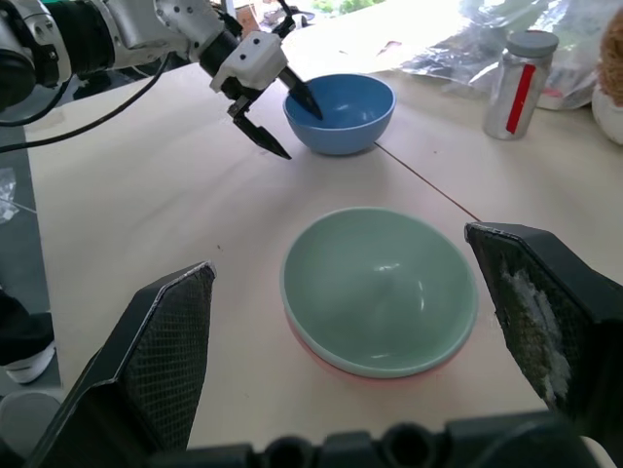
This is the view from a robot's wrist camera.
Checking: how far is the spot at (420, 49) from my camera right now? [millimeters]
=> Estimated at 540 millimeters.
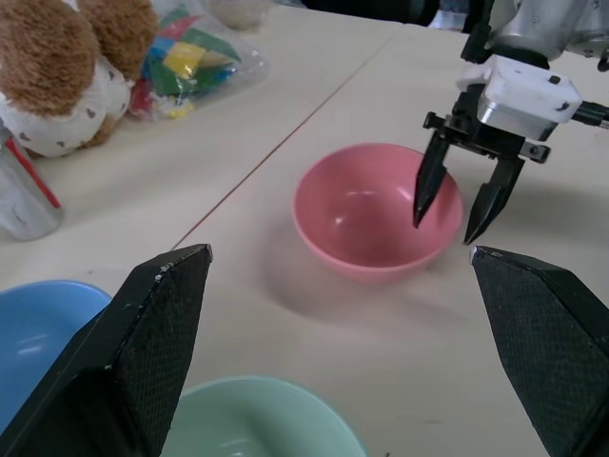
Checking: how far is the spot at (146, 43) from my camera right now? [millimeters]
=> Estimated at 385 millimeters.
